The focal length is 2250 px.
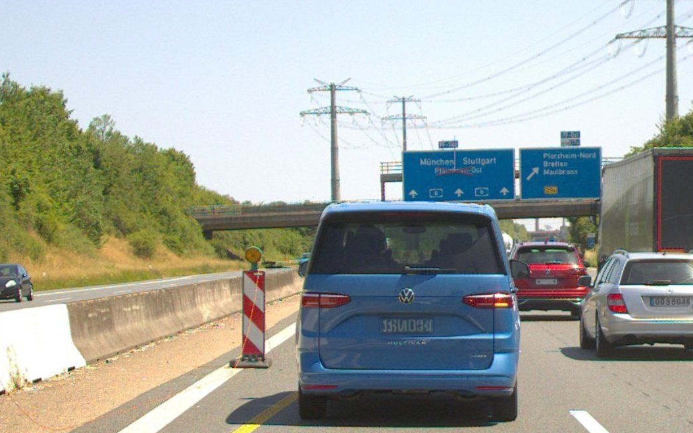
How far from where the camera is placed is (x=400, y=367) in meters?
18.3

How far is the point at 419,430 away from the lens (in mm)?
18222

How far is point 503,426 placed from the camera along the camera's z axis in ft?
61.0

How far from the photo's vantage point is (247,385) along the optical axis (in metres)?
23.7

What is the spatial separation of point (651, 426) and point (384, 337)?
2.33 metres

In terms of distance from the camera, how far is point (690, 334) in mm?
29211

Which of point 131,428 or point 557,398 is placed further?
point 557,398

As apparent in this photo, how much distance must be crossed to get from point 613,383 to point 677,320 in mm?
4959

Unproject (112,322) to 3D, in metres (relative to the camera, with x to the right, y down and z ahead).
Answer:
(-3.14, 1.41, 30.43)

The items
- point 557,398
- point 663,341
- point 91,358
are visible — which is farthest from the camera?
point 663,341

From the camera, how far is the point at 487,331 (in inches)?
723

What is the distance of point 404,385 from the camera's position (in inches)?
721

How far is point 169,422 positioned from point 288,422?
100 cm

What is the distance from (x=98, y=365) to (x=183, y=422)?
29.7 ft

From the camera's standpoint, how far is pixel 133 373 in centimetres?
2635

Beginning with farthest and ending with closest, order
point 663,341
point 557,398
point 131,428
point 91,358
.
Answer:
point 663,341 > point 91,358 > point 557,398 > point 131,428

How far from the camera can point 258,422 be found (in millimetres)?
18992

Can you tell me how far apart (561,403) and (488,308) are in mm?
3135

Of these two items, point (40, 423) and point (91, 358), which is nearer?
point (40, 423)

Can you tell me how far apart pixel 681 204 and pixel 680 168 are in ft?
2.76

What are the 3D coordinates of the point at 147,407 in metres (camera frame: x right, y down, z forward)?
(-1.80, 1.72, 20.48)

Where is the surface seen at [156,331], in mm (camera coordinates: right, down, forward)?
(-2880, 1733, 34263)
